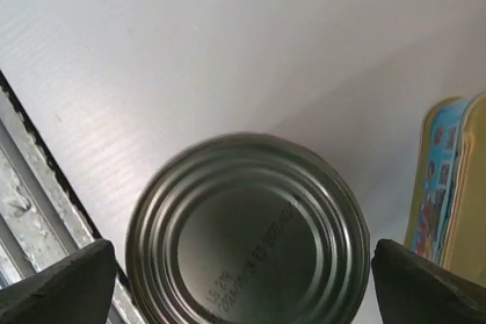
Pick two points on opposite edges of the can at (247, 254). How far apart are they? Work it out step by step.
Actual size ≈ 7.2 cm
Edges: (127, 254), (369, 254)
Size in the image = 369 − 127 = 242 px
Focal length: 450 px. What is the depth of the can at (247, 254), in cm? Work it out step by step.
Distance = focal length × actual size ÷ size in the image = 450 × 7.2 ÷ 242 = 13.4 cm
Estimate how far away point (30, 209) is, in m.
0.248
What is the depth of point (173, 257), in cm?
13.6
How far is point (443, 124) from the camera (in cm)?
20.3
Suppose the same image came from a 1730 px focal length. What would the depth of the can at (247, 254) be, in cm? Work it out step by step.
Distance = focal length × actual size ÷ size in the image = 1730 × 7.2 ÷ 242 = 51.5 cm
